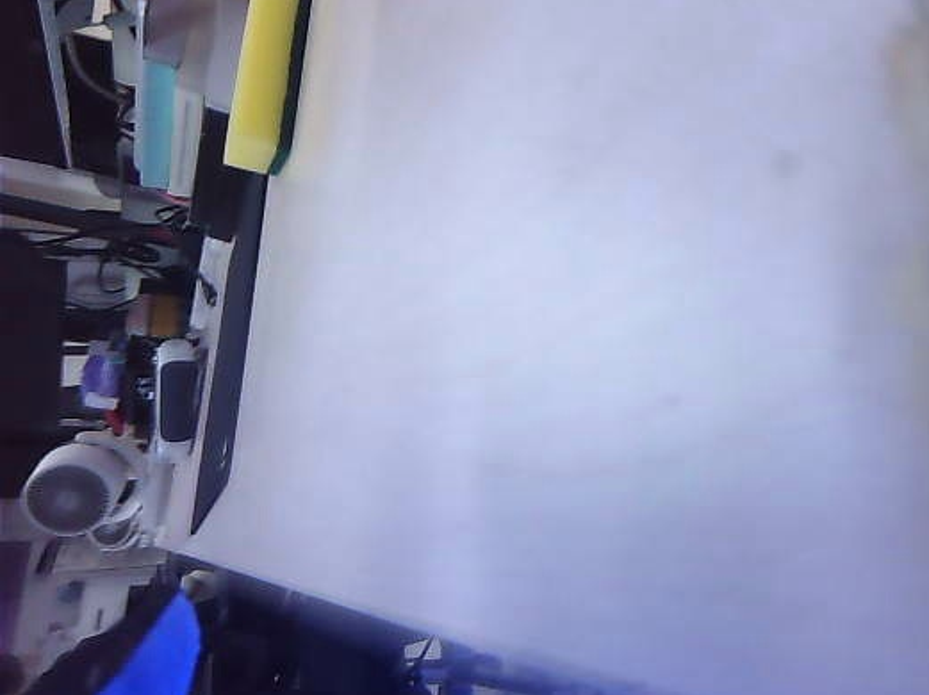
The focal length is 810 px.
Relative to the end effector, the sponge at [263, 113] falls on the left.
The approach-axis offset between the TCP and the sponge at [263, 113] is 36.8 cm.
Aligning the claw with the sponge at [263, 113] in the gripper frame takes 17.6 cm left and 7.8 cm down.
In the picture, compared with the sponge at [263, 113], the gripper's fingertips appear lower.
